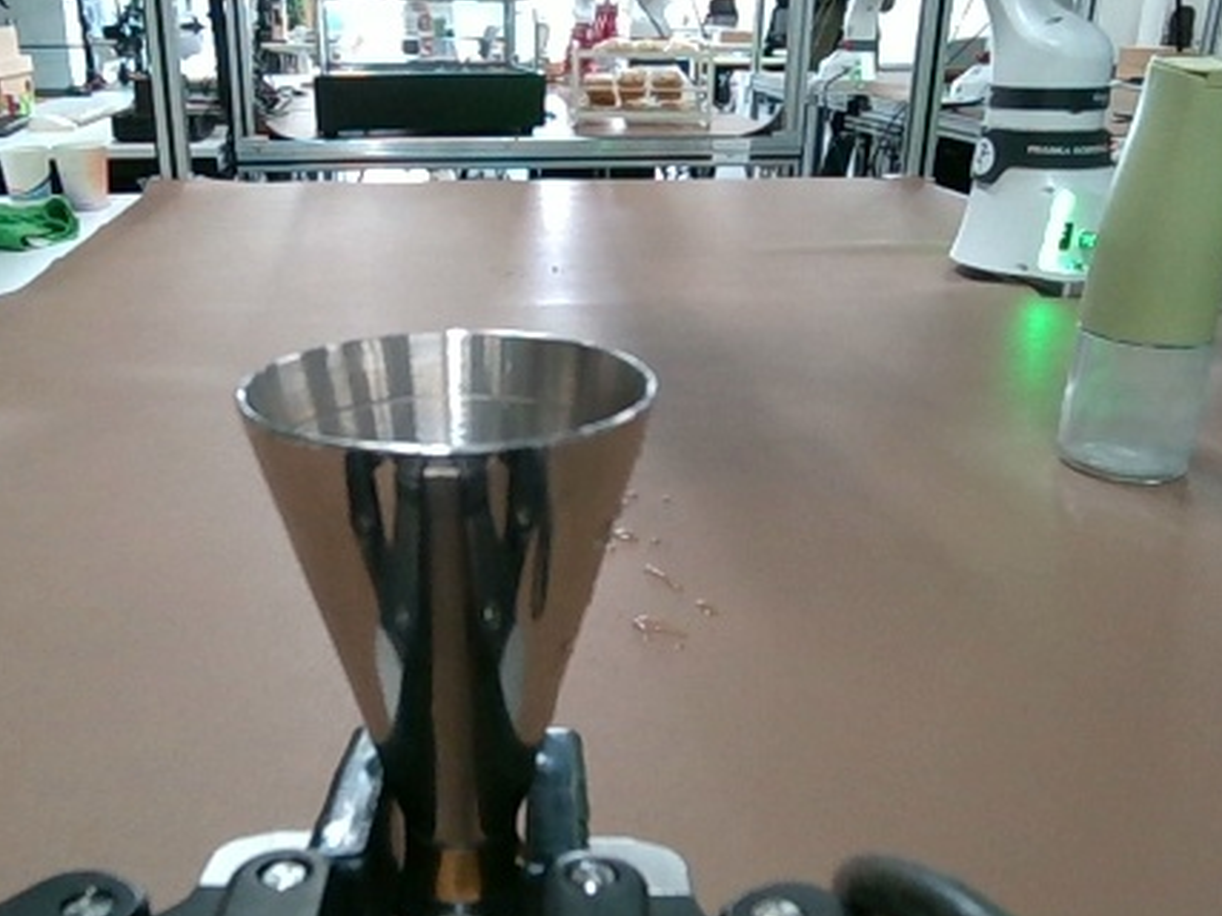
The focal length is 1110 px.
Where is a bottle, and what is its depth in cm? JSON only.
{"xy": [1137, 387], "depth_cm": 62.7}
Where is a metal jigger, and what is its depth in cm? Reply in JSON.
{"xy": [445, 470], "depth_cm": 10.4}
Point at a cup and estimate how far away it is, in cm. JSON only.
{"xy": [81, 158], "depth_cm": 152.2}
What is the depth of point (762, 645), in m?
0.48
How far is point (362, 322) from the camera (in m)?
0.96
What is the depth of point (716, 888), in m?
0.35
